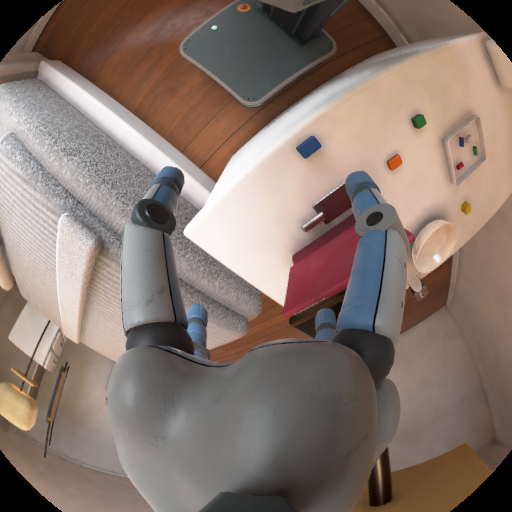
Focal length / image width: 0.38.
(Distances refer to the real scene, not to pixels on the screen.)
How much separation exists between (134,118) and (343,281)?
1.113 m

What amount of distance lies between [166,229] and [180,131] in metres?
1.074

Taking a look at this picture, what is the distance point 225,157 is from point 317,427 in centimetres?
110.1

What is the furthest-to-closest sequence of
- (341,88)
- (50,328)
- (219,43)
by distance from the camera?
(50,328) → (219,43) → (341,88)

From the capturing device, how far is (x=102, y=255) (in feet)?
1.583

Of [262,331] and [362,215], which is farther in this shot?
[262,331]

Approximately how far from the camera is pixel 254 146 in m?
0.502

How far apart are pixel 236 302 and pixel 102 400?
3885mm

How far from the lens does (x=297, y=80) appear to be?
673mm

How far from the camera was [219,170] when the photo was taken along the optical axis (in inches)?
39.29

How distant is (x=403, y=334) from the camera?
8.259 feet

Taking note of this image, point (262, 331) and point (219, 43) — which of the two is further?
point (262, 331)

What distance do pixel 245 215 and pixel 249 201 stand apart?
27mm

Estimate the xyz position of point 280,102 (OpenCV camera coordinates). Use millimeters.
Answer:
(124, -776, 758)

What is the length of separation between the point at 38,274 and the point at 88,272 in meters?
0.593

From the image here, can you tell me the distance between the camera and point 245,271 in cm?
41.1

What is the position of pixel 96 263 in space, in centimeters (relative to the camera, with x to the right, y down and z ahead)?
(-54.2, 2.5, 50.1)

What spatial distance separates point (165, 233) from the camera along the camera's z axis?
7.2 centimetres

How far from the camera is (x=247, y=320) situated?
2.657 ft

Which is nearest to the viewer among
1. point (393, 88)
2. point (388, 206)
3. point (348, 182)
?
point (388, 206)

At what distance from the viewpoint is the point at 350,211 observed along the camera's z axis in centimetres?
31.9

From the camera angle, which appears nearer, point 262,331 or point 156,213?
point 156,213

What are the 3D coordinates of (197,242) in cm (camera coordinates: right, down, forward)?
(-11.3, -2.6, 36.1)
